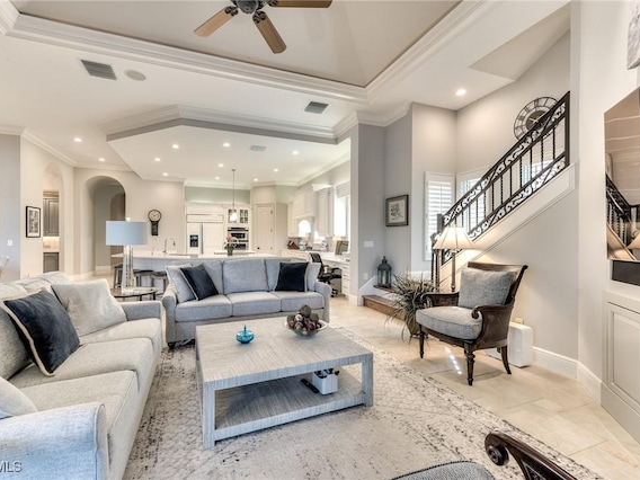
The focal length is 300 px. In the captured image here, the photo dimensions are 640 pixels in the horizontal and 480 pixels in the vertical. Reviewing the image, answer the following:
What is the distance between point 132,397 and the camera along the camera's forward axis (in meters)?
1.53

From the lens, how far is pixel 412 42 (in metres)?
3.78

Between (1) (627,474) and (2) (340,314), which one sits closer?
(1) (627,474)

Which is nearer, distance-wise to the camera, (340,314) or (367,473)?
(367,473)

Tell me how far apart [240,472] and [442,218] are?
398 cm

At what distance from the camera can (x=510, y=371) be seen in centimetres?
288

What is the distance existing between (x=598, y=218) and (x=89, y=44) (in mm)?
5187

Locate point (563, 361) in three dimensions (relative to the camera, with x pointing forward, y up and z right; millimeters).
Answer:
(2830, -1083, 2170)

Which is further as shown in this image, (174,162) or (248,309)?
(174,162)

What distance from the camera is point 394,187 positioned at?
5.29 meters

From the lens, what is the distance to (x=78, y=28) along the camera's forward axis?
10.3ft

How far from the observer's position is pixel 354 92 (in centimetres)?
474

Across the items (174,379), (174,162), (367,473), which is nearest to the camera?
(367,473)

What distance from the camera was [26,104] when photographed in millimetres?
4570

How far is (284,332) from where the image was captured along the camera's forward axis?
249 cm

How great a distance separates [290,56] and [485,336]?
3909 mm

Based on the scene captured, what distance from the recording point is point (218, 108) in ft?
16.4

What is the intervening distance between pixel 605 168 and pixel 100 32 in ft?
16.4

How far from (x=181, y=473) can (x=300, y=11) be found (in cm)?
415

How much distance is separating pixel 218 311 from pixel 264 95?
323 cm

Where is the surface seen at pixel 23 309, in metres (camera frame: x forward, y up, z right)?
(1.62, -0.39, -1.68)

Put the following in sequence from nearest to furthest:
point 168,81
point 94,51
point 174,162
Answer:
point 94,51 < point 168,81 < point 174,162

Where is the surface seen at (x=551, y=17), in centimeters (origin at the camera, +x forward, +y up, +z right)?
(337, 237, 245)
